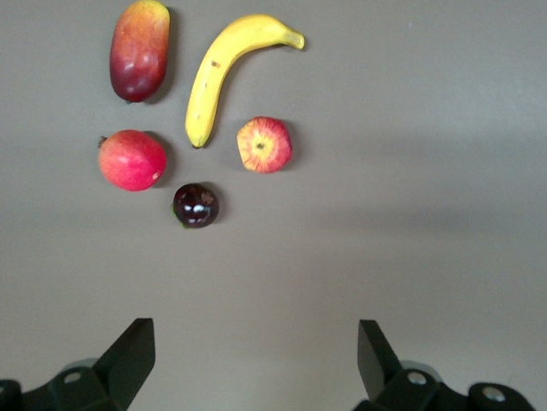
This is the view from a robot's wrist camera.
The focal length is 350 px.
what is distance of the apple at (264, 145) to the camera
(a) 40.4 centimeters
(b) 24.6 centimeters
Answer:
a
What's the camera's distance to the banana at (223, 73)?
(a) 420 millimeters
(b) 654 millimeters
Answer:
a
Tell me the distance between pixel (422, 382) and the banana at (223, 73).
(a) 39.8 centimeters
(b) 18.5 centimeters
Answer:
a
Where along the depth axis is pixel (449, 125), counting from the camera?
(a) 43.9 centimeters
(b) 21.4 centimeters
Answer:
a
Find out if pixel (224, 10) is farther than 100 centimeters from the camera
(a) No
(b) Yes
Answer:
a
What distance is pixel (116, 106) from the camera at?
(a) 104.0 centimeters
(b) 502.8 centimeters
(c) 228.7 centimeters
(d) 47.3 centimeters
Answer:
d
